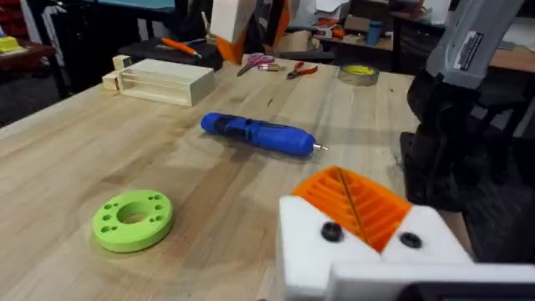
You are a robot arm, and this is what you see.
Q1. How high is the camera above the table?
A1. It's 280 mm up.

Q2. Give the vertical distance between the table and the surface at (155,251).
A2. Its height is 0 mm.

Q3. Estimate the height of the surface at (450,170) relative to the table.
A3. It's 27 mm up.

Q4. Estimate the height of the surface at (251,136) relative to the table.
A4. Its height is 25 mm.

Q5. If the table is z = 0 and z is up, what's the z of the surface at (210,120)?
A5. It's 32 mm up.

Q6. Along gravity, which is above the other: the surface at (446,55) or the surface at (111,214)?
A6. It's the surface at (446,55).

